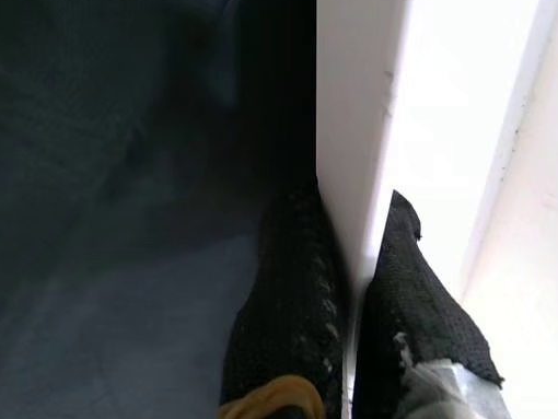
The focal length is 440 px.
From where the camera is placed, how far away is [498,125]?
0.482ft

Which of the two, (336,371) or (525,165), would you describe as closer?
(336,371)

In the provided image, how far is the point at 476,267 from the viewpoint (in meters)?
0.183

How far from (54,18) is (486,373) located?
0.317ft

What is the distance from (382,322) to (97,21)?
79mm

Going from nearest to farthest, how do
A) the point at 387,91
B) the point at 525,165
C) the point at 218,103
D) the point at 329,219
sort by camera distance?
the point at 387,91
the point at 329,219
the point at 218,103
the point at 525,165

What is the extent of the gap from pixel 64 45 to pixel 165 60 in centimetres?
2.0

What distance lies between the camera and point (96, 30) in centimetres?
9.0

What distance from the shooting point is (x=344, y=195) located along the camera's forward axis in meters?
0.070

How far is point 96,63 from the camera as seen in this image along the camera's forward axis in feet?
0.309

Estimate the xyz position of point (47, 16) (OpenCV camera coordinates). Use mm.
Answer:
(-45, -38, 86)

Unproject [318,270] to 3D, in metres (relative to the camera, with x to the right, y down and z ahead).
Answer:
(0.006, 0.009, 0.065)

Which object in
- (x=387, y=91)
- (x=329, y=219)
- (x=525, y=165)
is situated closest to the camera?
(x=387, y=91)

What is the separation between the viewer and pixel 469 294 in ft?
0.625

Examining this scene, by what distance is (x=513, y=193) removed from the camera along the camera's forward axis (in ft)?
0.529

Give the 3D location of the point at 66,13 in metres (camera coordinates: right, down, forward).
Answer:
(-0.042, -0.039, 0.087)

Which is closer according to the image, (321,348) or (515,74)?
(321,348)

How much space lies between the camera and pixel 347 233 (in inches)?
2.72

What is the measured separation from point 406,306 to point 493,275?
13.8 centimetres

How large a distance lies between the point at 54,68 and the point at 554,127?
14.9 centimetres

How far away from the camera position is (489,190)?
163 millimetres
